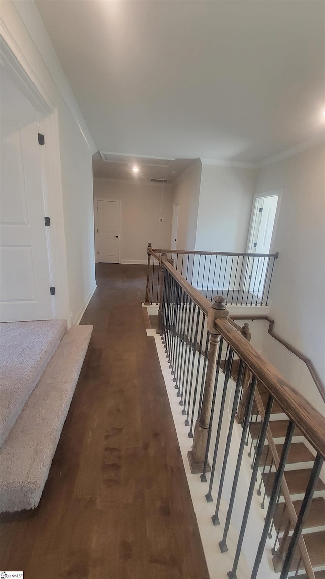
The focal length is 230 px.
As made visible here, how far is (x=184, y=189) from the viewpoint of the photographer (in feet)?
19.0

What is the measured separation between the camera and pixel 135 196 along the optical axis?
22.8 feet

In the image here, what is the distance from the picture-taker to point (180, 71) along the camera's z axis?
2.02 metres

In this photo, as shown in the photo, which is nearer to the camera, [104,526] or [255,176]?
[104,526]

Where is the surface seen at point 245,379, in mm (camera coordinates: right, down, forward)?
(1002, 1088, 2812)

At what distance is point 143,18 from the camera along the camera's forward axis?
1.53 m

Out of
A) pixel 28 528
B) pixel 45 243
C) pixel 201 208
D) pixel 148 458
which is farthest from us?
pixel 201 208

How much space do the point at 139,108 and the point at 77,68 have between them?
0.79 meters

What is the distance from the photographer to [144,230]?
7262 mm

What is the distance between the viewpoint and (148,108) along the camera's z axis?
8.70 feet

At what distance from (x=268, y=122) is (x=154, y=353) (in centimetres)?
309

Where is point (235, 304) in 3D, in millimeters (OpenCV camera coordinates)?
(1334, 272, 4234)

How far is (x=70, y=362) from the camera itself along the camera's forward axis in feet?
6.04

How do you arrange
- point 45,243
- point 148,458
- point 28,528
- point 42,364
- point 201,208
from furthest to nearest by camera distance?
point 201,208 > point 45,243 > point 42,364 > point 148,458 > point 28,528

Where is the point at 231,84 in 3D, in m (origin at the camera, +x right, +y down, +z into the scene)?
(0.64, -1.90, 2.17)

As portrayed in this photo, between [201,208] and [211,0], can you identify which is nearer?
[211,0]

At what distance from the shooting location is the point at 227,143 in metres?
3.62

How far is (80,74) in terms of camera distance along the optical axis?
2.12 m

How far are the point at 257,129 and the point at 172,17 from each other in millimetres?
2008

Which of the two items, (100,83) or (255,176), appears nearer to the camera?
(100,83)

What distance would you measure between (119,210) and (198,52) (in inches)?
214

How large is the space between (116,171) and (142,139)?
2.40 m

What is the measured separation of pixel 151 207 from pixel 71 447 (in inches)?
264
